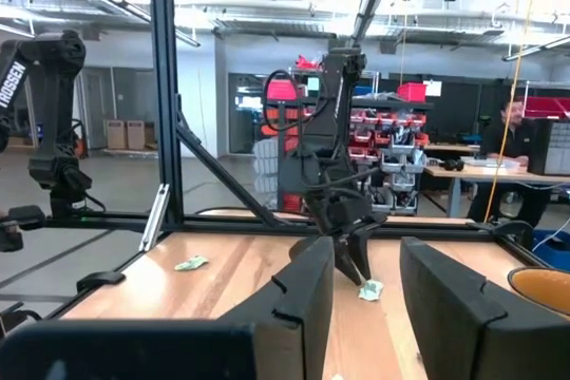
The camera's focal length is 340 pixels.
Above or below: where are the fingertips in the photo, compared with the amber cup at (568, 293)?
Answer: Above
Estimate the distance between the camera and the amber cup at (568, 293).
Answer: 38 cm
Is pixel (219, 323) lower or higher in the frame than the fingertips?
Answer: Lower
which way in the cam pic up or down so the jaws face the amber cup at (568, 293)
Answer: Down
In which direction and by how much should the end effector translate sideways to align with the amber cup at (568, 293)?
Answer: Right by 25 cm
